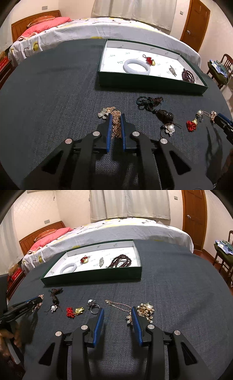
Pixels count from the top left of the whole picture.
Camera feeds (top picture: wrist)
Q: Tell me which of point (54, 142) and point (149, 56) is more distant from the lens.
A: point (149, 56)
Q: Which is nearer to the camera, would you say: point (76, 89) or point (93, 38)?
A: Point (76, 89), by the look of it.
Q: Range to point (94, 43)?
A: The depth is 33.0 centimetres.
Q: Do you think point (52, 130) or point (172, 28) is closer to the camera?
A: Point (52, 130), by the look of it.
